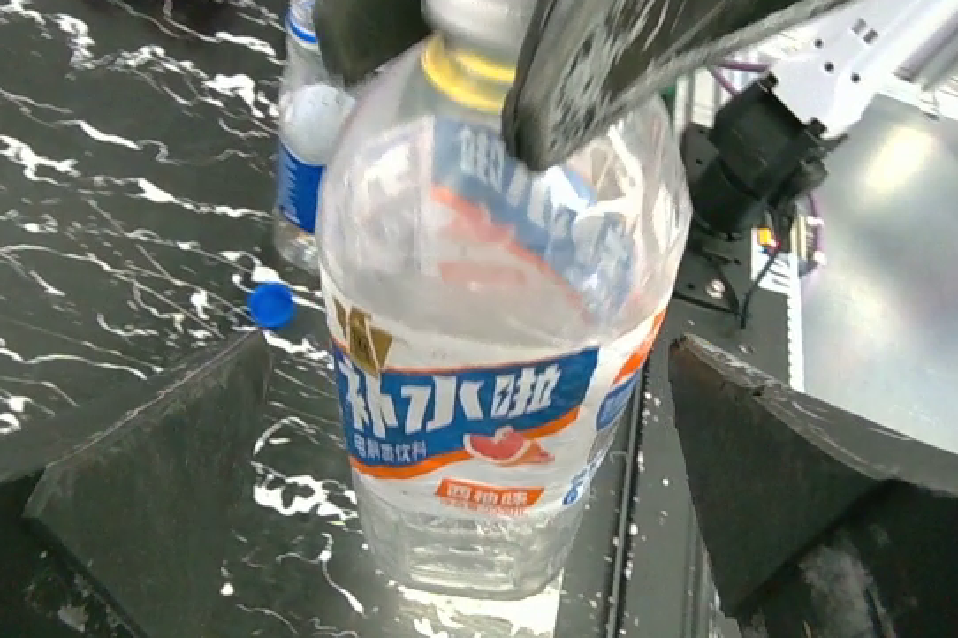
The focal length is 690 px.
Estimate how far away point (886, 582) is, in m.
0.071
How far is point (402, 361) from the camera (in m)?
0.123
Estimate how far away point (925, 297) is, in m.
0.628
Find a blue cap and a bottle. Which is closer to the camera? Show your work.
Blue cap: pixel (271, 301), depth ≈ 49.1 cm
Bottle: pixel (495, 290), depth ≈ 11.1 cm
Depths: 11.1 < 49.1
Answer: bottle
